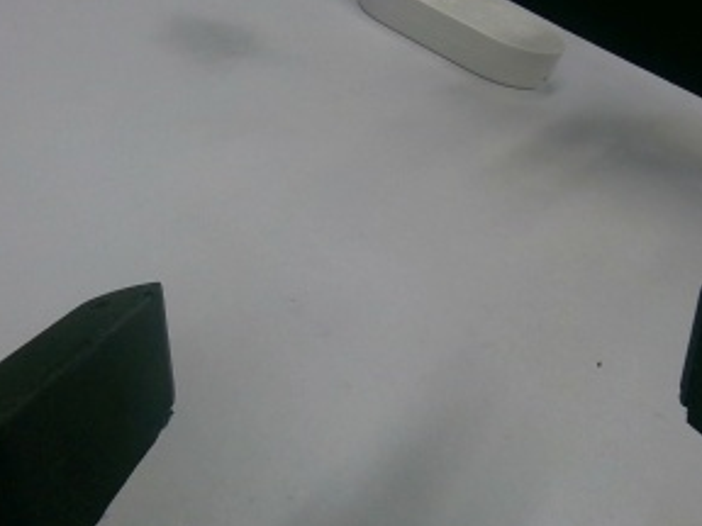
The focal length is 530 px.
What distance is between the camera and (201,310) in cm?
18.8

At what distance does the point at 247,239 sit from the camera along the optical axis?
8.61 inches

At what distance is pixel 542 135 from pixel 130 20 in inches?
10.68

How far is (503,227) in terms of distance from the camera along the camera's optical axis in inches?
10.62

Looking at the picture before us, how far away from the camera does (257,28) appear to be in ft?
1.175

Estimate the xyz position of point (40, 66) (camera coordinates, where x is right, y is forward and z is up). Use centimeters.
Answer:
(-15.2, 26.6, 9.6)

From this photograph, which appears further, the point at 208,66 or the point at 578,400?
the point at 208,66

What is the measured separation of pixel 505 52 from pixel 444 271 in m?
0.231

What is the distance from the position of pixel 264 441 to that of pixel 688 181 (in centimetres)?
35.8

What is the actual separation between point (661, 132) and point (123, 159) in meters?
0.404

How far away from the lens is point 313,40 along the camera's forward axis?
1.211 feet

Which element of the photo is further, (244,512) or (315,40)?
(315,40)

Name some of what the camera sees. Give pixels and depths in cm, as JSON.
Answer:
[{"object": "strip", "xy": [461, 23], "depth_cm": 39.0}]

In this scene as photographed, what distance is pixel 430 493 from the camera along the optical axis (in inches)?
6.36

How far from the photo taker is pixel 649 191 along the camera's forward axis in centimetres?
34.1

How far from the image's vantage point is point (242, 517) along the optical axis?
14.4cm

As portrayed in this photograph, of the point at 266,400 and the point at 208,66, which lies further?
the point at 208,66

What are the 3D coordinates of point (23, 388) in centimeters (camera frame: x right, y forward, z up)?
(-3.8, 6.3, -1.5)
